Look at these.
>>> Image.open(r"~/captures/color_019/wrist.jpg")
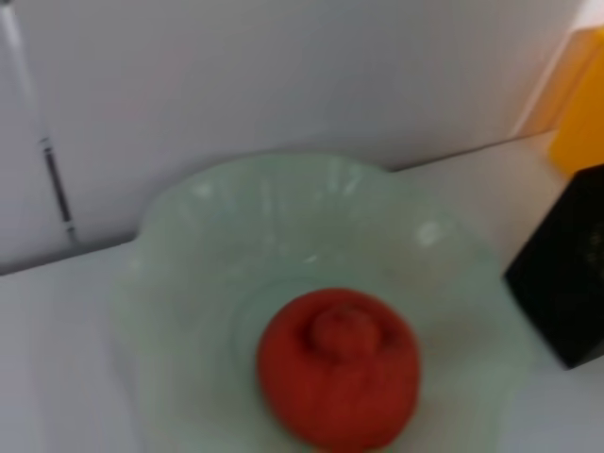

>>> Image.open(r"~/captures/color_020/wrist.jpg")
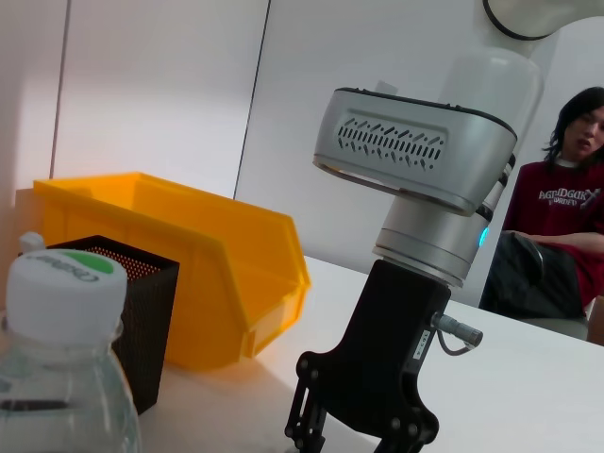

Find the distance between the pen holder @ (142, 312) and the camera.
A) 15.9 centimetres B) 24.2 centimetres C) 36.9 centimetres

C)

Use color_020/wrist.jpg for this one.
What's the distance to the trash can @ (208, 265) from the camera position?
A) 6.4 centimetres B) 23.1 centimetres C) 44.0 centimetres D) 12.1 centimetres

C)

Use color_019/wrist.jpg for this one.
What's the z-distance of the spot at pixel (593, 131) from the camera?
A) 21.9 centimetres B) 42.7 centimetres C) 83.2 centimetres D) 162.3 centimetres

B)

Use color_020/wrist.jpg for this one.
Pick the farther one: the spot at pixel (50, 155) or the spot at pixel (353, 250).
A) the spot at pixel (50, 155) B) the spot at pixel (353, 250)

B)

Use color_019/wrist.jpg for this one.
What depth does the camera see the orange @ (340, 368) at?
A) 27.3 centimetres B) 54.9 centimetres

A)

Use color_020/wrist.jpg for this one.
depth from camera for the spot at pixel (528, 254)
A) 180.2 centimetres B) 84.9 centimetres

A)

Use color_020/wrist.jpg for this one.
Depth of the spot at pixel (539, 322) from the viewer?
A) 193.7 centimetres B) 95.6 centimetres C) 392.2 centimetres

A)

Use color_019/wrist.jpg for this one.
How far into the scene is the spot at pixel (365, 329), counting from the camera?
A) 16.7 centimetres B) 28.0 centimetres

B)

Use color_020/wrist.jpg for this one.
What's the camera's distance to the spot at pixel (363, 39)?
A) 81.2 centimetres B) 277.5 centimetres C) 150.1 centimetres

A)

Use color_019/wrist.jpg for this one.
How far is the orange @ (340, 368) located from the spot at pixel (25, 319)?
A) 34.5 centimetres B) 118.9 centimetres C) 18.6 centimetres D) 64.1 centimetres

C)

